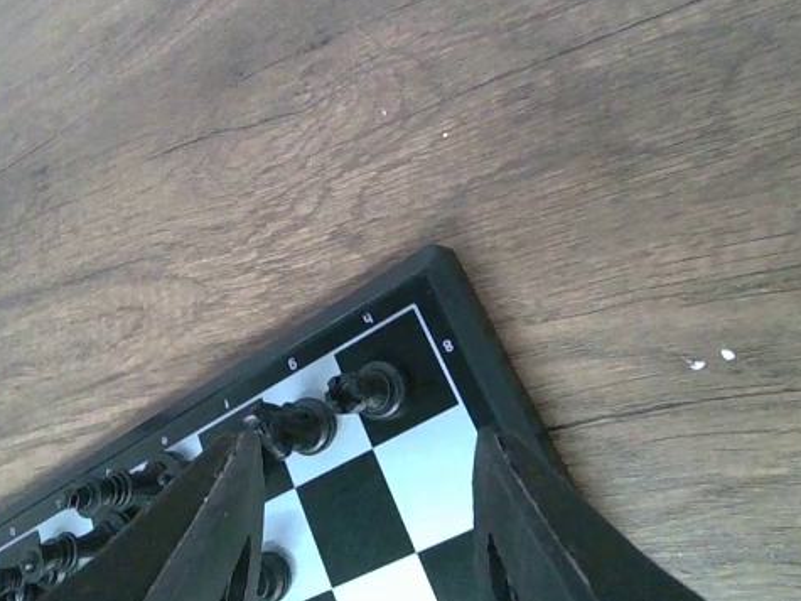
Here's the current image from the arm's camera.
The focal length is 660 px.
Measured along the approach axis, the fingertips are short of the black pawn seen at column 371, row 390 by 3.2 inches.
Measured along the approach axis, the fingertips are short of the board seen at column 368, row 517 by 2.8 inches.
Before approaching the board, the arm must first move 0.0 inches right and 3.5 inches down.
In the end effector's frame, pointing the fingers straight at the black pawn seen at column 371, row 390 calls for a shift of 0.1 inches right and 1.9 inches down.
